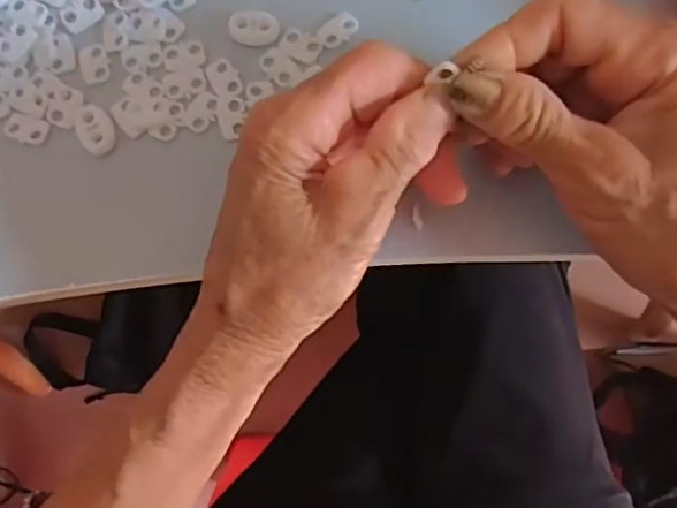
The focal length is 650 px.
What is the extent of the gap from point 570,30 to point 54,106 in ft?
0.676

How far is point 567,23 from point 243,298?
13.6cm

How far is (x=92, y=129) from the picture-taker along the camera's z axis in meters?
0.271

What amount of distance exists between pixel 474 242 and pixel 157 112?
145 mm

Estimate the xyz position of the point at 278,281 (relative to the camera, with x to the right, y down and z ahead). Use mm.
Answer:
(-20, 9, 208)

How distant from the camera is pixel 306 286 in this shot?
0.209 meters

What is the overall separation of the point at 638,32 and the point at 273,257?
133 millimetres

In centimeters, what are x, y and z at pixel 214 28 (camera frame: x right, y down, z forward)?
(-5.5, -9.9, 28.6)

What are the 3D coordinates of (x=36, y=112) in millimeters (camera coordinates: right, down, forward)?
(-130, -61, 275)

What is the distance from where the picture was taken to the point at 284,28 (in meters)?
0.286

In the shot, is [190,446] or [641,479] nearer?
[190,446]

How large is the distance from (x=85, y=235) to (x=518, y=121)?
0.182 m

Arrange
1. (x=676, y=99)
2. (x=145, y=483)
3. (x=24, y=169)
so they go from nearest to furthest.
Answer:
(x=676, y=99), (x=145, y=483), (x=24, y=169)

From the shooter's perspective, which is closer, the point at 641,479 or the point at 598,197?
the point at 598,197

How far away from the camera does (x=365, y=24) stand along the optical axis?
287 millimetres

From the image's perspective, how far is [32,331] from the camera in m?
0.945

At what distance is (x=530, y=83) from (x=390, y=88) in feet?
0.145

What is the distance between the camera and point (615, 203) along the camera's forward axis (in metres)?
0.209

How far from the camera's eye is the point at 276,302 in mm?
210

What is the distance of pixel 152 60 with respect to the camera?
28.3cm

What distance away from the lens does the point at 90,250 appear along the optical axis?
27.7 cm

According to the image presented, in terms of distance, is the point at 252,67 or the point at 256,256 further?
the point at 252,67

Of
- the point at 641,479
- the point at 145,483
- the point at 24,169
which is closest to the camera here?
the point at 145,483
